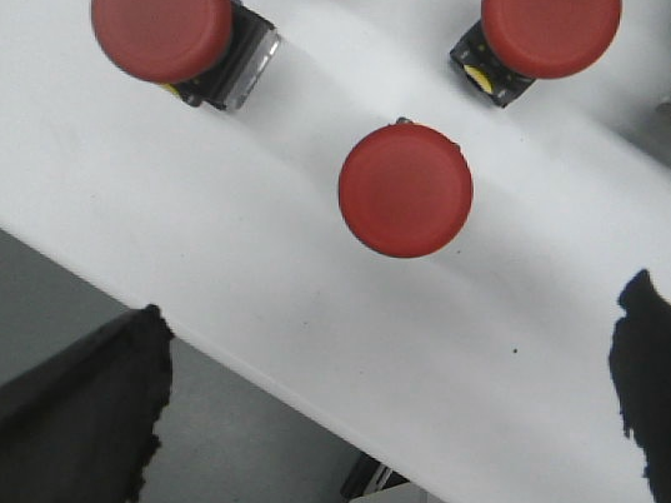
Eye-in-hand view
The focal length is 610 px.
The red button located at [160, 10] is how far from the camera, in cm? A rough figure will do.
17

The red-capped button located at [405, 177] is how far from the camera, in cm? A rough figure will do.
17

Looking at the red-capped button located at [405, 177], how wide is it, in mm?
37

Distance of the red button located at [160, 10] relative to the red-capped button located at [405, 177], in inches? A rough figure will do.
3

